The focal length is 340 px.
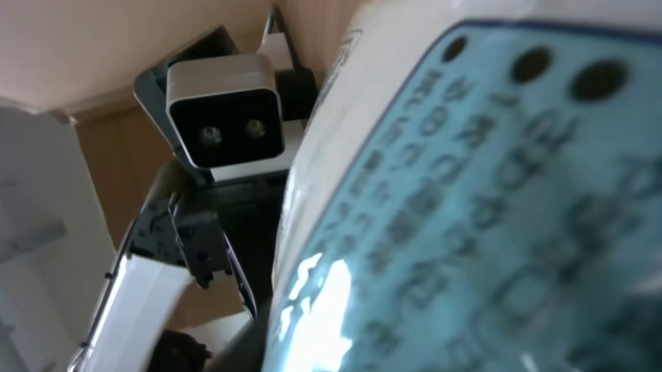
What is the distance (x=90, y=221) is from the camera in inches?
90.10

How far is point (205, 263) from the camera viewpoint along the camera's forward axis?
0.567 feet

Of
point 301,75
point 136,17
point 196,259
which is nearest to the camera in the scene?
point 301,75

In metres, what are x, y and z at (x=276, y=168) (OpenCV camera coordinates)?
(-0.027, -0.009, 0.171)

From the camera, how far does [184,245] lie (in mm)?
166

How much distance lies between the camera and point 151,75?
0.196 m

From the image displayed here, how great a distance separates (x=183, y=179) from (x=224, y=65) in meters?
0.134

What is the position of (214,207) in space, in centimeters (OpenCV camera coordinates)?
(-5.4, 1.0, 15.6)

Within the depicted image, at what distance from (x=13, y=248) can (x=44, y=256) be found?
0.178 m

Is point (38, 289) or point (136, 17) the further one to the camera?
point (38, 289)

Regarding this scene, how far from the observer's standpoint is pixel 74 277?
2.265m

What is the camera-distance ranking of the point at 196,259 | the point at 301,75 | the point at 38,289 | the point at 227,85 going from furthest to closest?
the point at 38,289 > the point at 196,259 > the point at 301,75 > the point at 227,85

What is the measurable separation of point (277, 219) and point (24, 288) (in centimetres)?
279.1

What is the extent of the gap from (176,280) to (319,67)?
499 millimetres

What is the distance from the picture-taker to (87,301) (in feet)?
7.459

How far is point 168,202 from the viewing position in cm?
22.1

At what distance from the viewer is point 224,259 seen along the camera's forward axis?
0.171 metres

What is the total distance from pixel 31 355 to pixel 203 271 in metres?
2.631

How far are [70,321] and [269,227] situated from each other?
287.4cm

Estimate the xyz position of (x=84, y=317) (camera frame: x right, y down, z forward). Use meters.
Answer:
(-1.687, 0.898, 2.276)

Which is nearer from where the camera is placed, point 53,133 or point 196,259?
point 196,259

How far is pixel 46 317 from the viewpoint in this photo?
2151 mm
